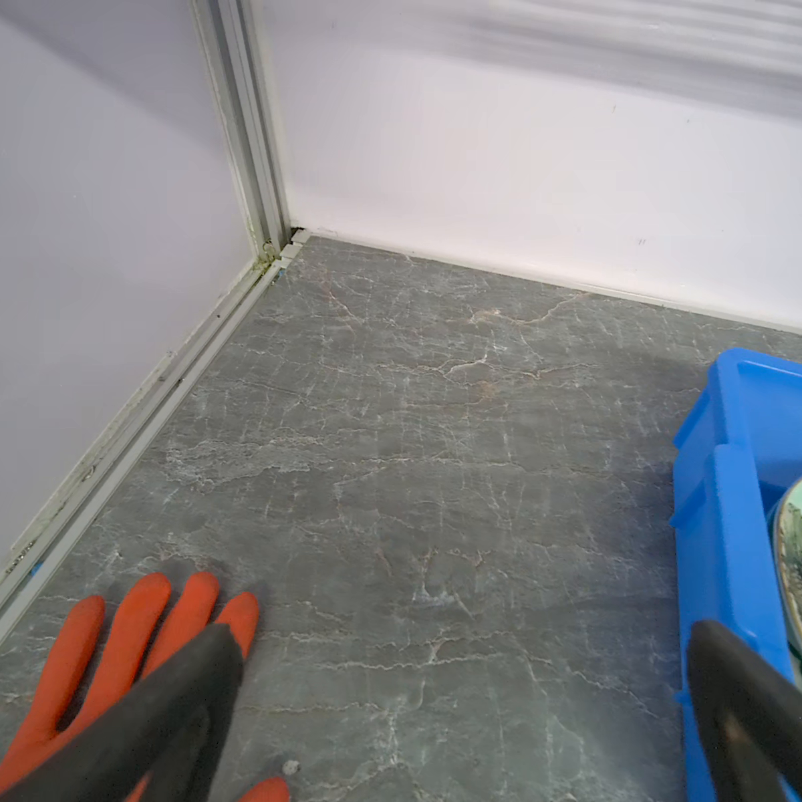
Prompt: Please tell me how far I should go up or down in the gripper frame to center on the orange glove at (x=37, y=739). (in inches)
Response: Move 4.9 in down.

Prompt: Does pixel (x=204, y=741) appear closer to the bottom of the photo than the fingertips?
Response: Yes.

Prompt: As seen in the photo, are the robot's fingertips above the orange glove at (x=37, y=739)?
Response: Yes.

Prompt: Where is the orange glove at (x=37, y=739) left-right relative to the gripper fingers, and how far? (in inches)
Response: Around 7.1 in left.

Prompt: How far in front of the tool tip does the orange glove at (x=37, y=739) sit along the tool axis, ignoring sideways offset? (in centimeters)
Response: 5.3 cm more.

